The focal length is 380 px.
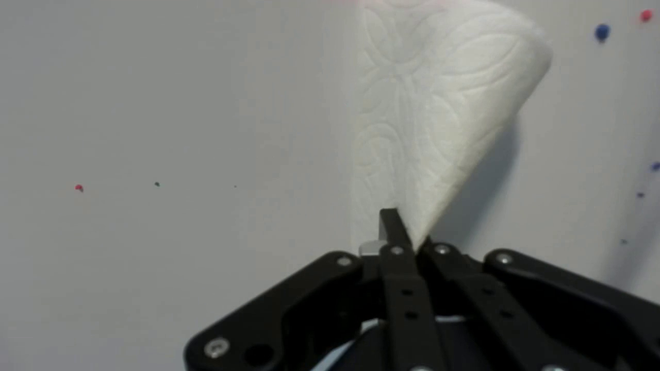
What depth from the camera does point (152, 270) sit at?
0.295 m

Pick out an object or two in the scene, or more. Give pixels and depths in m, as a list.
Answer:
- white embossed paper towel (444, 87): 0.140 m

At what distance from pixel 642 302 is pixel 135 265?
0.307 m

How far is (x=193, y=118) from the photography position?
0.232 metres

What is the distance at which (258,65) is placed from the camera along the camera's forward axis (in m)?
0.211

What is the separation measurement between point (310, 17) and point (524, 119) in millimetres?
125

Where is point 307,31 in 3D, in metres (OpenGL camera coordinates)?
(-0.013, 0.083, -0.199)

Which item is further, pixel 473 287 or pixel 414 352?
pixel 473 287

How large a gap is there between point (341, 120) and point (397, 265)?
0.391ft

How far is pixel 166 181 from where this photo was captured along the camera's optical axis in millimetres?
255

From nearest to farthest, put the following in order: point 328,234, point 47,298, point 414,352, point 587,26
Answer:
point 414,352 → point 587,26 → point 328,234 → point 47,298

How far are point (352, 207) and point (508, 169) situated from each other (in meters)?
0.092

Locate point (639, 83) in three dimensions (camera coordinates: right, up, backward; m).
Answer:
(0.150, 0.052, -0.186)

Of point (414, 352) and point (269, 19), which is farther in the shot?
point (269, 19)

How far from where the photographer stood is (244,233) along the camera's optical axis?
26.4 centimetres

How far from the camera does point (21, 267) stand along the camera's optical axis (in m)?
0.318

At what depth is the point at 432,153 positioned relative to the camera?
0.141 m

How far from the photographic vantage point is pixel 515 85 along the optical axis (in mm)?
135
